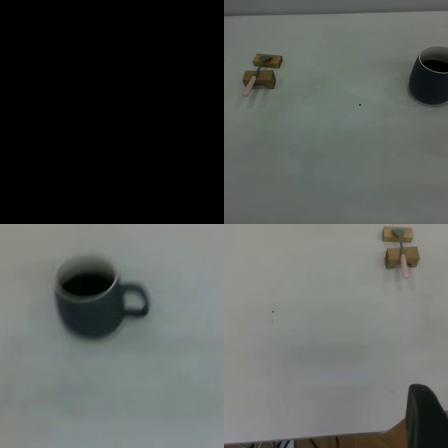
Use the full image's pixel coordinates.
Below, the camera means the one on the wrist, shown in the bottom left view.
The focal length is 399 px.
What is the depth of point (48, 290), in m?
0.62
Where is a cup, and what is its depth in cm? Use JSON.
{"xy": [92, 300], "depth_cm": 48.8}
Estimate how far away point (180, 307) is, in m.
0.60
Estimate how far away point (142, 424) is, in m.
0.51
